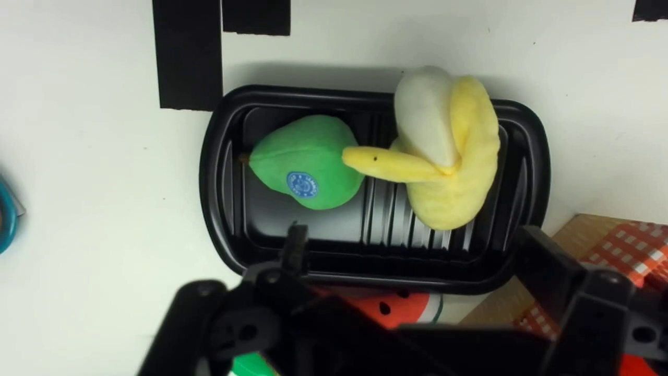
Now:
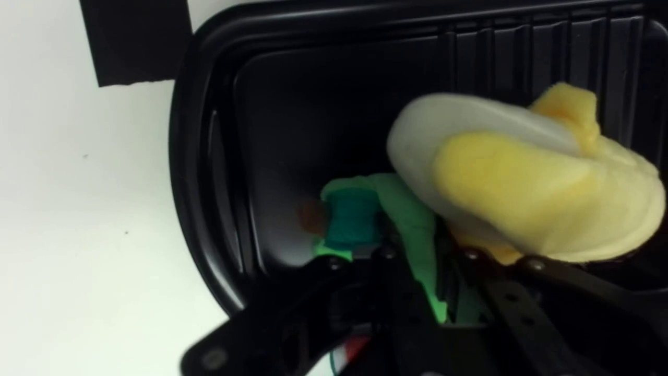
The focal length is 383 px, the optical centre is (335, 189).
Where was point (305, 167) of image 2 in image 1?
hidden
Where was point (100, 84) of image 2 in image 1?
[161, 106]
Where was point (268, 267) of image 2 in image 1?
[250, 233]
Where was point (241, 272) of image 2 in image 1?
[232, 234]
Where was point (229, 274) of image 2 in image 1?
[224, 233]
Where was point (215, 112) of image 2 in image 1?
[230, 140]
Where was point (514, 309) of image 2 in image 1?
on the gripper
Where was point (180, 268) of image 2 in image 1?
[194, 226]
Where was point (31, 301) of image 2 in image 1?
[95, 232]
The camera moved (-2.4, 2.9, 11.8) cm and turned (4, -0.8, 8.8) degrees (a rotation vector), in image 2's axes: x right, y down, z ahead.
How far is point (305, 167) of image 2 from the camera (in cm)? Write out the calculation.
Match in image 1: hidden, so can't triangulate
Depth by eye ≈ 19.5 cm
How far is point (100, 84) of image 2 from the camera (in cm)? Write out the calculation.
Match in image 1: (161, 106)
Lens distortion: small
Without the rotation = (161, 106) rotated by (-4, 0.8, -8.8) degrees = (161, 161)
Shift in y = 161 - 84 = 77 px
Pixels from centre = 161 - 189 = -28 px
Depth = (focal length · move down - pixels from centre · move ahead) / shift = (383 · 2.9 - (-28) · 11.8) / 77 = (1110.7 - (-330.4)) / 77 = 1441.1 / 77 = 18.7 cm
